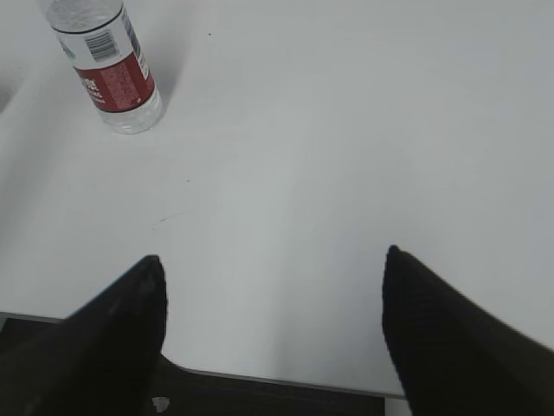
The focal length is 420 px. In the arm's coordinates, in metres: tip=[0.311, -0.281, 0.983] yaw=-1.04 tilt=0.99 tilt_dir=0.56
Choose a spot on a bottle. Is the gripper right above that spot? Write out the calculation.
Bottle: at (108, 65)
Where the gripper would land: (286, 391)
Gap right in the picture ~ -0.141 m
Gap up in the picture ~ 0.245 m
Picture right, in the arm's axes = (cos(yaw), sin(yaw)) = (cos(-1.04), sin(-1.04)) = (0.506, -0.862)
Picture up, in the arm's axes = (-sin(yaw), cos(yaw)) = (0.862, 0.506)
Move = gap right * picture right + gap up * picture up = -0.141 * (0.506, -0.862) + 0.245 * (0.862, 0.506) = (0.140, 0.246) m
New position = tip + move = (0.311, -0.281) + (0.140, 0.246) = (0.451, -0.035) m
Length of the move = sqrt(0.140**2 + 0.246**2) = 0.283 m
Lined up (within 0.02 m)? 0.283 >= 0.02, so no
